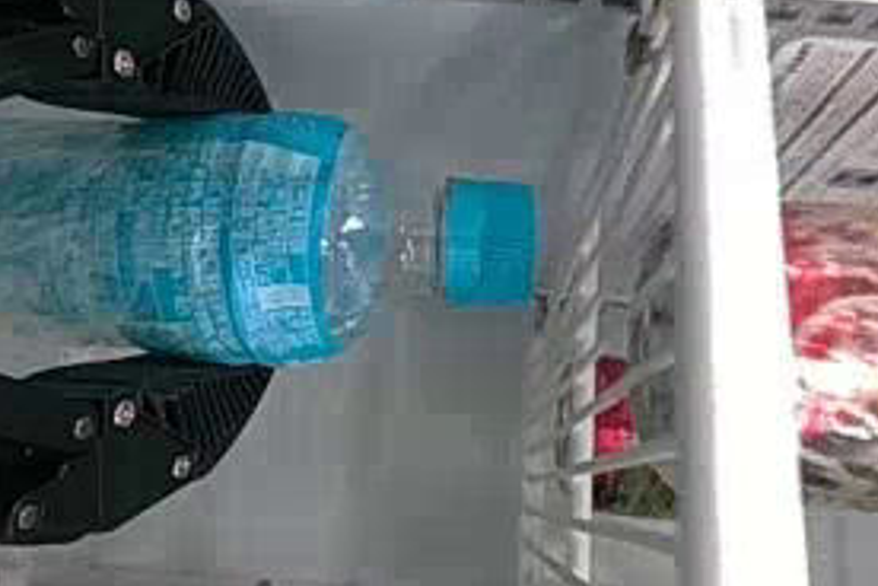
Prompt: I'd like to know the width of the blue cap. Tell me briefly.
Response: Close to 2.2 centimetres.

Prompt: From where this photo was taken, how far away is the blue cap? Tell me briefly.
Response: Depth: 16.8 centimetres.

